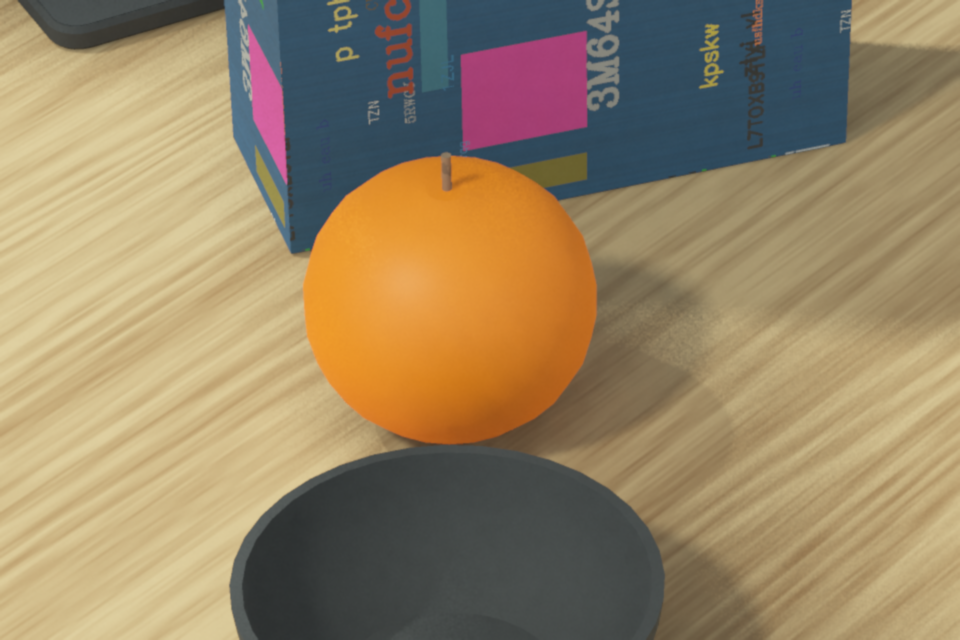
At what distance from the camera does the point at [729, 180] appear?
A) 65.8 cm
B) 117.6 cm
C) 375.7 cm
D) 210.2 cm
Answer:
B
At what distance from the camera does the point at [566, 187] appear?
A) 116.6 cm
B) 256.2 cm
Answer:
A
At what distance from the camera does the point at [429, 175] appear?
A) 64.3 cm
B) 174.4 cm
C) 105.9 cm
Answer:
C
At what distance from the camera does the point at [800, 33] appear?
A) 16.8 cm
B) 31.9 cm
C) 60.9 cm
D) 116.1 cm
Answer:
D
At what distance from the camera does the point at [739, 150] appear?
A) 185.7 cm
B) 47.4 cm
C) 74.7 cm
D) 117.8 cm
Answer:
D
